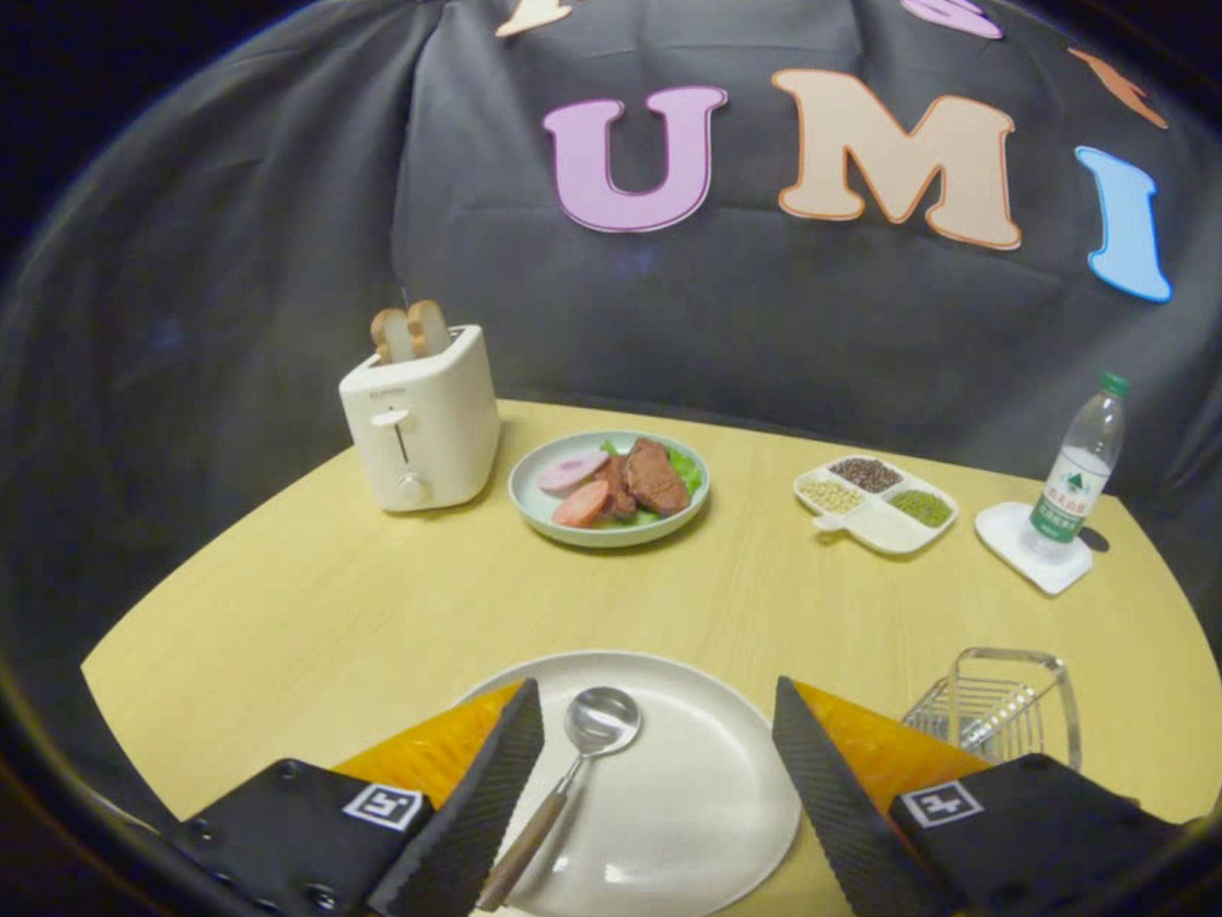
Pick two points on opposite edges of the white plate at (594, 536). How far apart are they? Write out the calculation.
Physical size ≈ 21.9 cm
Opposite edges: (509, 489), (709, 489)
Size in pixels = 709 − 509 = 200 px
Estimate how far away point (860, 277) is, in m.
0.570
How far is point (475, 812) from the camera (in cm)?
7.3
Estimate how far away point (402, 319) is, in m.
0.446
